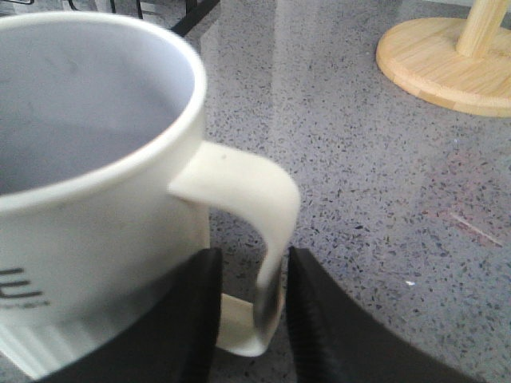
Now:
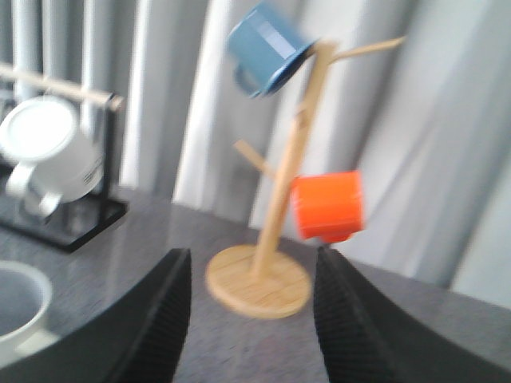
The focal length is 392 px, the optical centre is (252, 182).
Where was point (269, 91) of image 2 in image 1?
out of view
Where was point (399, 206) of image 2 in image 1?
out of view
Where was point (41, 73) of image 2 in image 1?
out of view
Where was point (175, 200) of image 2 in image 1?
out of view
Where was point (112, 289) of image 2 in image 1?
[242, 98]
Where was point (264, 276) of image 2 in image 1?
[484, 54]
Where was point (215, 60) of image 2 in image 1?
out of view
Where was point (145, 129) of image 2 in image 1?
out of view
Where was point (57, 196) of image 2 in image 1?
out of view
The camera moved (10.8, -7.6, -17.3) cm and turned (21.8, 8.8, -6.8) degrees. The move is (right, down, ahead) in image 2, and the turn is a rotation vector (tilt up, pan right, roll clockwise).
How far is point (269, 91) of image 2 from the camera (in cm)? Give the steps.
Same point in image 1: out of view, so can't triangulate
Depth: about 41.6 cm
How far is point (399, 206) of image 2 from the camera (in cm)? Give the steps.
Same point in image 1: out of view, so can't triangulate
Depth: about 55.3 cm
